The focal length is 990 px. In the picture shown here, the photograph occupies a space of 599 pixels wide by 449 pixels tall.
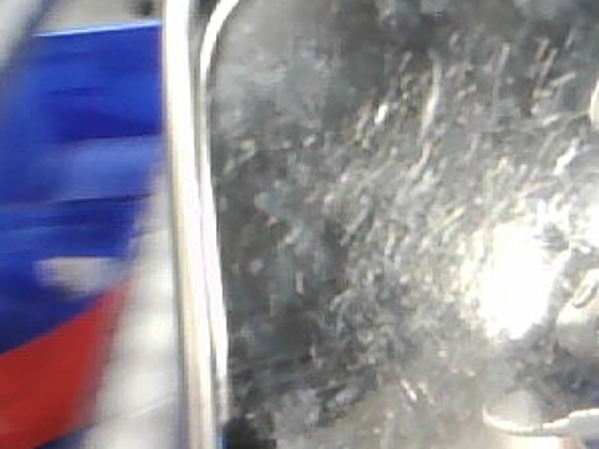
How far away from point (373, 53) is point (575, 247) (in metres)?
0.053

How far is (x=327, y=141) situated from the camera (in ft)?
0.580

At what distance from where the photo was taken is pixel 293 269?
0.576ft

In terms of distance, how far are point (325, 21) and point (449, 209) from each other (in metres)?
0.041

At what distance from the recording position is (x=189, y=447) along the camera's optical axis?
0.363 ft

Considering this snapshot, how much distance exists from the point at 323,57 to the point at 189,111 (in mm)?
45

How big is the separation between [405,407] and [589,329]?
3.8 centimetres

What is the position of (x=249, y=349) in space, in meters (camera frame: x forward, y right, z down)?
(0.174, -0.009, 0.022)

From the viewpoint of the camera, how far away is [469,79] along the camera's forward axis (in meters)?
0.185

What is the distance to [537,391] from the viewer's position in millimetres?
184

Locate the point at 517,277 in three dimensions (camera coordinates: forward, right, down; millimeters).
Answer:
(185, 39, 10)

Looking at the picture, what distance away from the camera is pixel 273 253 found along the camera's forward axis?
0.575 feet

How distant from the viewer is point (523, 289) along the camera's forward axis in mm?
185

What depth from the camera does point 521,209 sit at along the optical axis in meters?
0.187

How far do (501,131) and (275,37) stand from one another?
4.6 centimetres

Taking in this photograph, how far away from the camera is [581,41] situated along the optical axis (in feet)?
0.630

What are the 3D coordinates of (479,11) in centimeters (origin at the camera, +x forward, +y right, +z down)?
(18.6, 3.3, -3.9)
